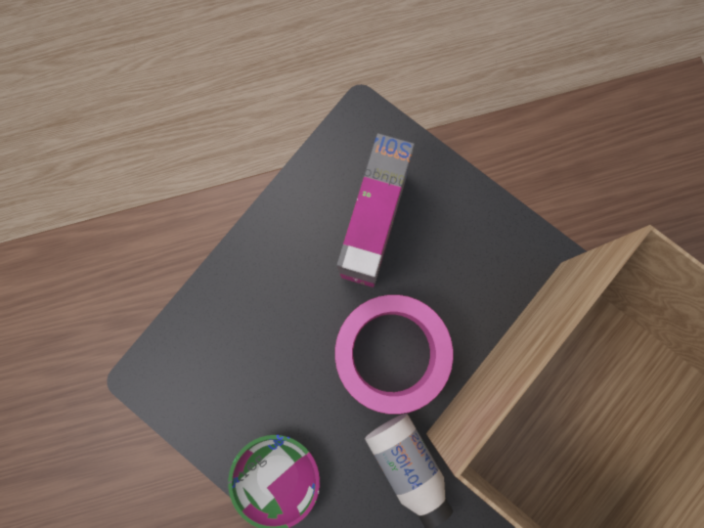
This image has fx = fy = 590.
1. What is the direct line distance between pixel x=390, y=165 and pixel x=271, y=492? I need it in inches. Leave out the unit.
12.8
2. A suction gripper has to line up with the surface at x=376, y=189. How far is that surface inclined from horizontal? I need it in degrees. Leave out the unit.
0
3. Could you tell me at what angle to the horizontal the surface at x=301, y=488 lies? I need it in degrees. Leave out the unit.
39
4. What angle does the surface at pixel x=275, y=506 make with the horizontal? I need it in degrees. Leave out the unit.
40
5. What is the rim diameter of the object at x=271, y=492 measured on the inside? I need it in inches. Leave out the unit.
3.0
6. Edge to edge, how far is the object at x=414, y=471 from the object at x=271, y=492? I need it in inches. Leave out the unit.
2.0
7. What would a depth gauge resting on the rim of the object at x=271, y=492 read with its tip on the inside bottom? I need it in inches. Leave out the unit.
0.9
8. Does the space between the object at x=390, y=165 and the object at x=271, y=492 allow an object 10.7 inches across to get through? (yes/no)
no
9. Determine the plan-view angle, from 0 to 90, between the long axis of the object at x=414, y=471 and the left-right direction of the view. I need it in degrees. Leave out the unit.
60
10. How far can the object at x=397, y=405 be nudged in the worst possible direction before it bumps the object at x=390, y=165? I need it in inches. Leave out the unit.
0.5
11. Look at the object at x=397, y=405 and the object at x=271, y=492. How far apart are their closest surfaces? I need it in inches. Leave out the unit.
2.6
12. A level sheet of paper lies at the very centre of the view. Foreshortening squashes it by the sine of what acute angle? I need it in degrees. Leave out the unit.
82
